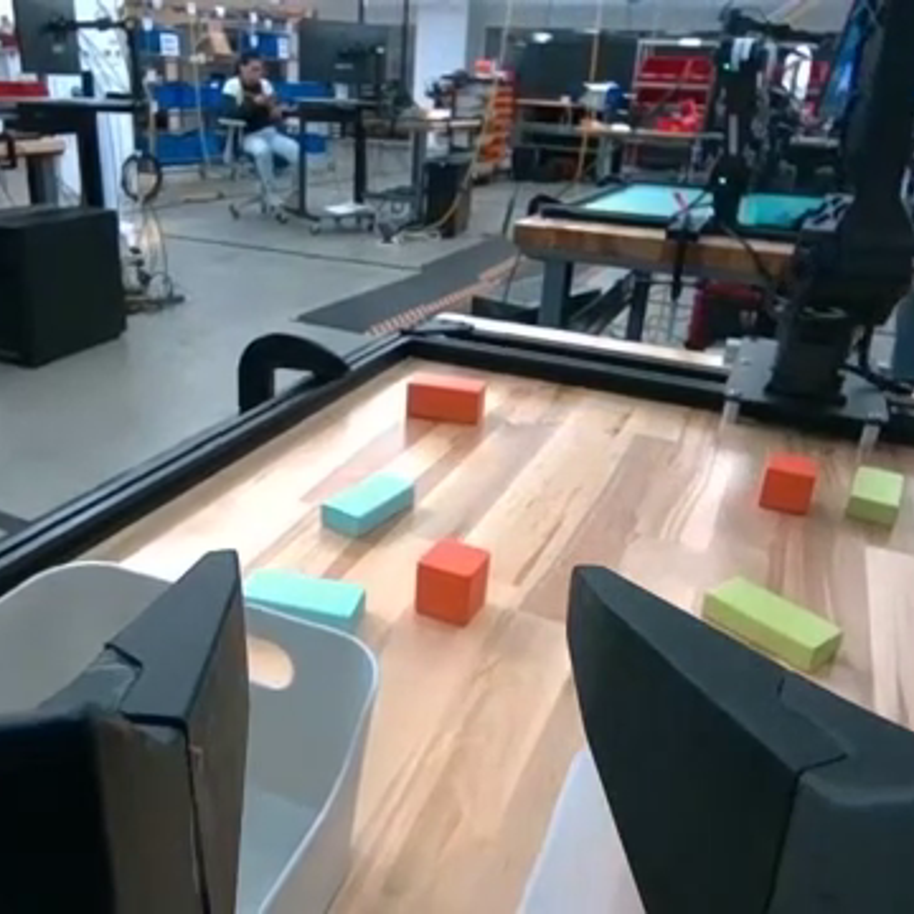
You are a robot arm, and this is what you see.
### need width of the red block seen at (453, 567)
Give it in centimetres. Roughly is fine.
~4 centimetres.

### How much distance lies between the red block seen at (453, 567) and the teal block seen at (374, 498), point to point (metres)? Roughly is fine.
~0.11 metres.

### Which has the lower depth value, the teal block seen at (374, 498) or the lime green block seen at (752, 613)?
The lime green block.

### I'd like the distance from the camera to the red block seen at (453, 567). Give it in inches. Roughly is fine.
~16 inches.

